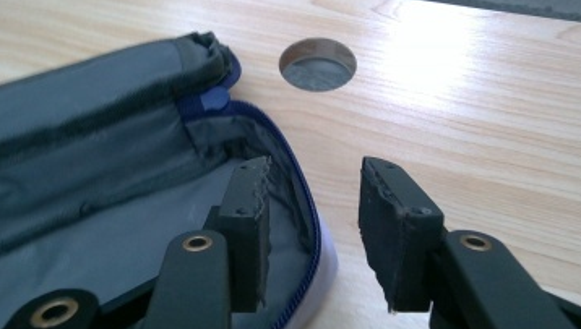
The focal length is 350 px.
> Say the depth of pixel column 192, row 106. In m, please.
0.19
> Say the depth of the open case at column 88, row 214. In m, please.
0.18
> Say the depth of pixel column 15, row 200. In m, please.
0.18
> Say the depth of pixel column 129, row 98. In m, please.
0.19
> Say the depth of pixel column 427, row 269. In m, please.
0.07
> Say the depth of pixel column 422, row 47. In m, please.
0.24
